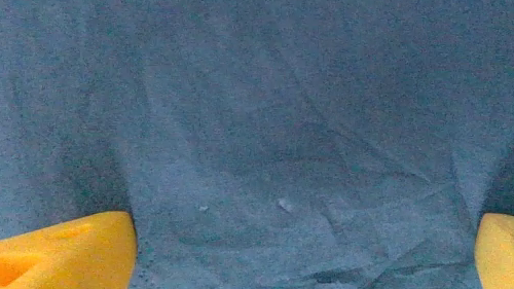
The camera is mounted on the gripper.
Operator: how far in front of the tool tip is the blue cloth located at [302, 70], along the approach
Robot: 0.4 inches
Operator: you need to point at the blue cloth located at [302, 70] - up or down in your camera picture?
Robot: up
